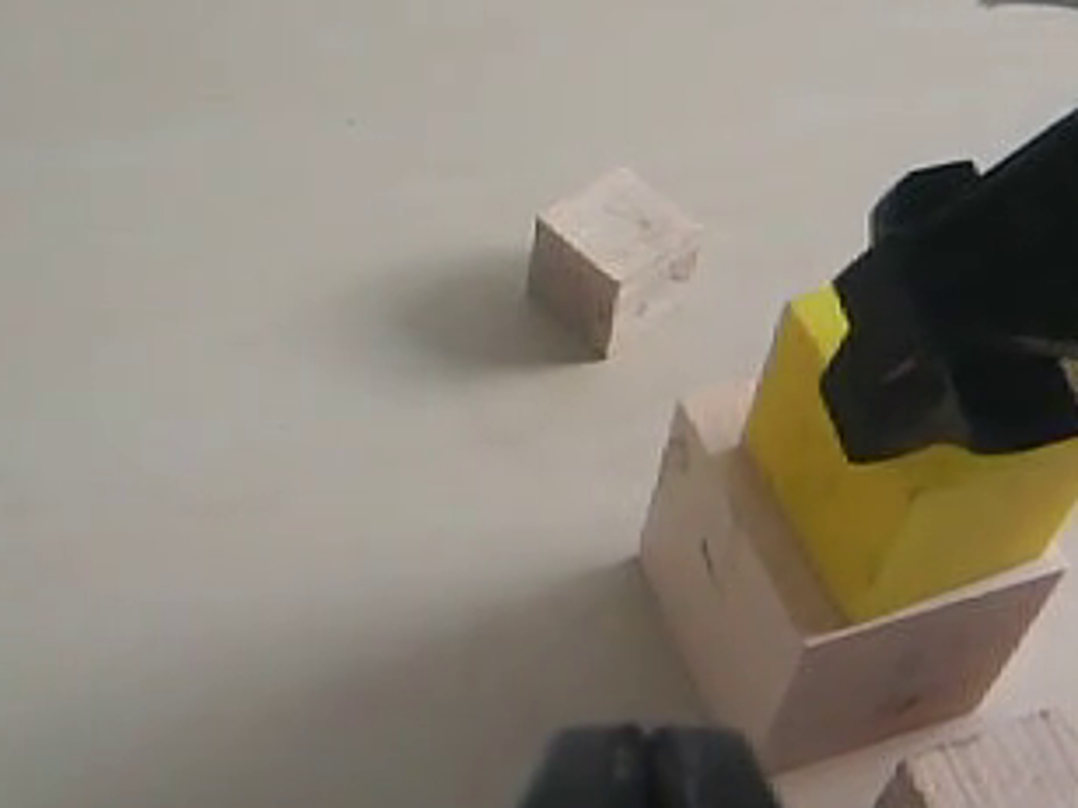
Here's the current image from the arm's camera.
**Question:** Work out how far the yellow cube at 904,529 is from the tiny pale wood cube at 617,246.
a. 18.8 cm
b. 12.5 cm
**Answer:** a. 18.8 cm

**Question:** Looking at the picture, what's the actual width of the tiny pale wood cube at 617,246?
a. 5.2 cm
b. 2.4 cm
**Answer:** a. 5.2 cm

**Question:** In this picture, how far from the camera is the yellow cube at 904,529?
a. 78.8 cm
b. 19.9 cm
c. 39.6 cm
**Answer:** c. 39.6 cm

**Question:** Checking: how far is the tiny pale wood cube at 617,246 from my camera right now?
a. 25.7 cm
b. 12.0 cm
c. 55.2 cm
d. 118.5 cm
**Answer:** c. 55.2 cm

